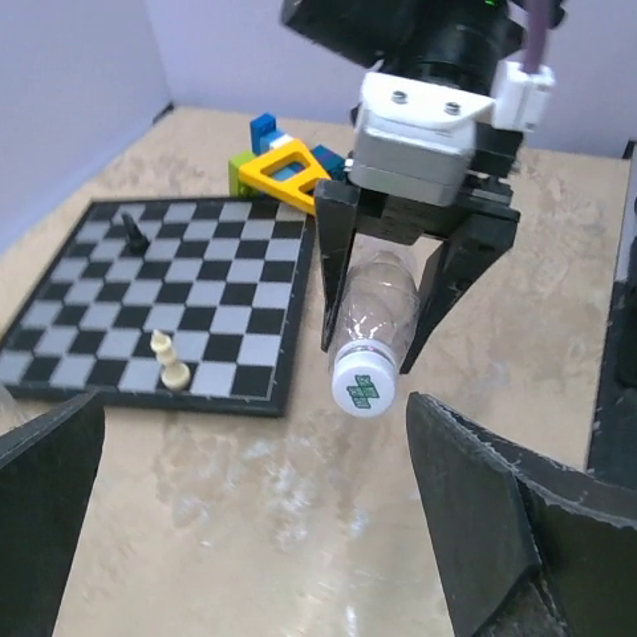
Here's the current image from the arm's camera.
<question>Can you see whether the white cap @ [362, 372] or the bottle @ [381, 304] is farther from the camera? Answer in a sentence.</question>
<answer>Given the white cap @ [362, 372] and the bottle @ [381, 304], the farther one from the lens is the bottle.</answer>
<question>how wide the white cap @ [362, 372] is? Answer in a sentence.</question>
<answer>In reality, the white cap @ [362, 372] is 2.9 cm wide.</answer>
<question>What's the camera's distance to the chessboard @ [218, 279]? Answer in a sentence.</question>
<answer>The z-distance from the camera to the chessboard @ [218, 279] is 55.5 cm.</answer>
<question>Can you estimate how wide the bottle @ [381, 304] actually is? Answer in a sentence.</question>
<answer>Side to side, the width of the bottle @ [381, 304] is about 4.0 cm.</answer>
